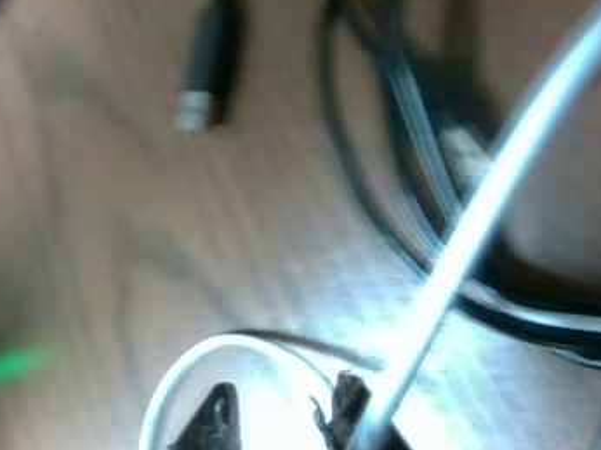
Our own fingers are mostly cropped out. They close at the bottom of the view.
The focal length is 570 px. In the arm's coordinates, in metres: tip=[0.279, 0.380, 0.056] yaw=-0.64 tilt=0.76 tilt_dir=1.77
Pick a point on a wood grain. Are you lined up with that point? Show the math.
Wood grain: pixel (117, 238)
Where the gripper would land, going straight down: (410, 382)
Gap right in the picture ≈ -0.119 m
Gap up in the picture ≈ 0.039 m
Picture right, in the arm's axes = (cos(yaw), sin(yaw)) = (cos(-0.64), sin(-0.64)) = (0.802, -0.597)
Picture up, in the arm's axes = (-sin(yaw), cos(yaw)) = (0.597, 0.802)
Move = gap right × picture right + gap up × picture up = -0.119 × (0.802, -0.597) + 0.039 × (0.597, 0.802) = (-0.072, 0.102) m
New position = tip + move = (0.279, 0.380) + (-0.072, 0.102) = (0.207, 0.482) m
Distance to move = √((-0.072)² + 0.102²) = 0.125 m
Lined up (within 0.02 m)? 0.125 ≥ 0.02, so no
